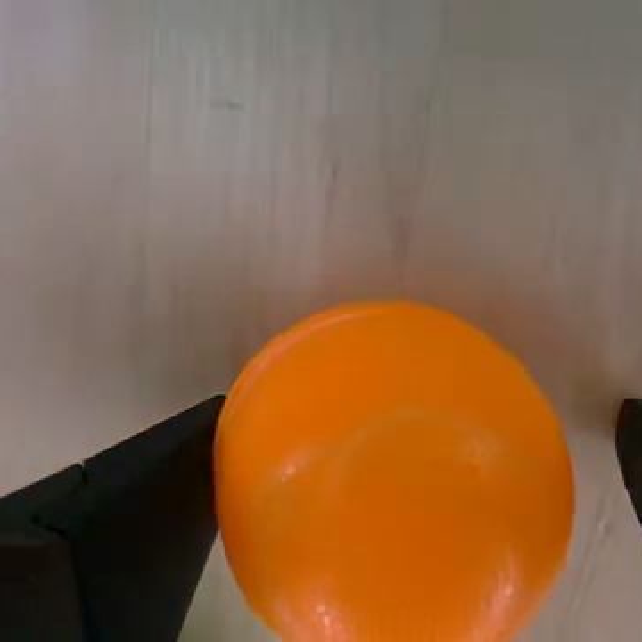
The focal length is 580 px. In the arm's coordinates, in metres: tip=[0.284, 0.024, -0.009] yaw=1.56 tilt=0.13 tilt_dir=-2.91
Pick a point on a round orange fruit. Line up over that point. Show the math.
Round orange fruit: pixel (395, 471)
Going straight down, the gripper lands at: (425, 427)
Error right in the image ≈ -0.006 m
Error up in the image ≈ 0.007 m, ignoring height (the point only appears below the landing spot because of the viewpoint)
Image right, in the arm's axes = (cos(yaw), sin(yaw)) = (cos(1.56), sin(1.56)) = (0.011, 1.000)
Image up, in the arm's axes = (-sin(yaw), cos(yaw)) = (-1.000, 0.011)
Move = error right × image right + error up × image up = -0.006 × (0.011, 1.000) + 0.007 × (-1.000, 0.011) = (-0.007, -0.006) m
Target = tip + move = (0.284, 0.024) + (-0.007, -0.006) = (0.277, 0.018) m
Distance to move = √((-0.007)² + (-0.006)²) = 0.009 m
Lined up already (within 0.02 m)? 0.009 < 0.02, so yes
